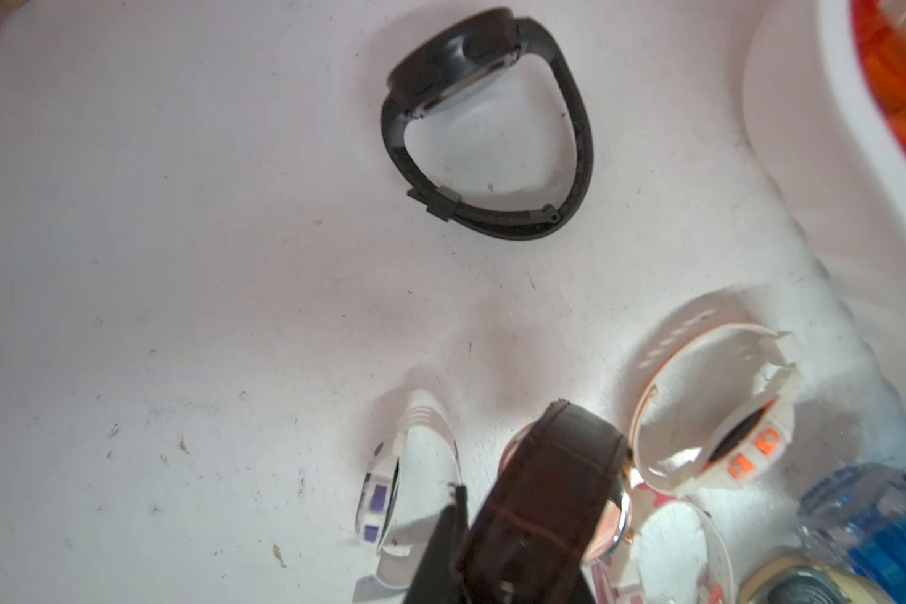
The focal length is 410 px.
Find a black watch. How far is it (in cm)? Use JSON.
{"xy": [482, 44], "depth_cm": 11.5}
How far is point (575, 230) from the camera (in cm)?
15.4
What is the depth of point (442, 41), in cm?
11.4
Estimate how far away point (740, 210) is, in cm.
14.6
